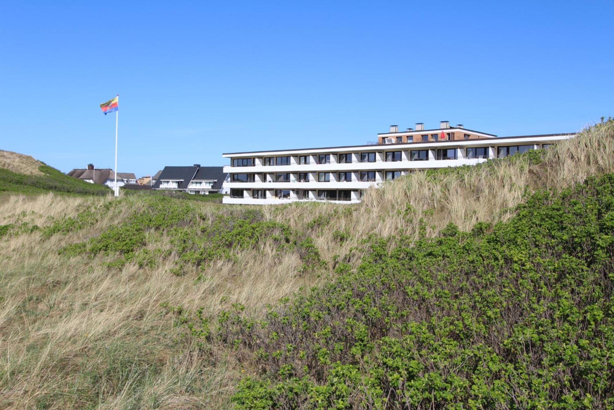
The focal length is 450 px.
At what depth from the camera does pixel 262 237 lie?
10.5m

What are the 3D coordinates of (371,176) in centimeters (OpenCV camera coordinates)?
(746, -328, 5228)

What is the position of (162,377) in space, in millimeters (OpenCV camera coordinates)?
(-1488, 1781, 4652)

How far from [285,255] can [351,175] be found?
147ft

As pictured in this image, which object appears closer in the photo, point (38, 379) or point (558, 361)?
point (558, 361)

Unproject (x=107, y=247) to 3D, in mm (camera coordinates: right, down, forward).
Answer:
(-4747, 1001, 10727)

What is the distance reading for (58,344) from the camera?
17.1ft

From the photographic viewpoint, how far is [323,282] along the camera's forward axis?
794cm

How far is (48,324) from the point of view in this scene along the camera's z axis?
235 inches

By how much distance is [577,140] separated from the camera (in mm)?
10516

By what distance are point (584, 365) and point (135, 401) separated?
3.86 meters

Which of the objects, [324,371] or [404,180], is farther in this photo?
[404,180]

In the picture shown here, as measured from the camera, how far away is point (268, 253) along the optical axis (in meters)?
9.62

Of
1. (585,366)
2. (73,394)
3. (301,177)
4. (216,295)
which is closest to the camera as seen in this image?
(585,366)

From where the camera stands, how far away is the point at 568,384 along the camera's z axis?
341cm

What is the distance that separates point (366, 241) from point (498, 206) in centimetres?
290

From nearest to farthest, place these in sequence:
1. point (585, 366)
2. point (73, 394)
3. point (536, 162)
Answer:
point (585, 366) < point (73, 394) < point (536, 162)

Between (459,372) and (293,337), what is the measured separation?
6.60 feet

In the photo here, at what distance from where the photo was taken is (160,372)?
16.3 ft

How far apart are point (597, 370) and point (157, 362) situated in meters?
4.31

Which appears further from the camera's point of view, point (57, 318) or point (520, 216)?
point (520, 216)

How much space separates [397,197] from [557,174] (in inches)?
140

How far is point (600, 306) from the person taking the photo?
455 centimetres
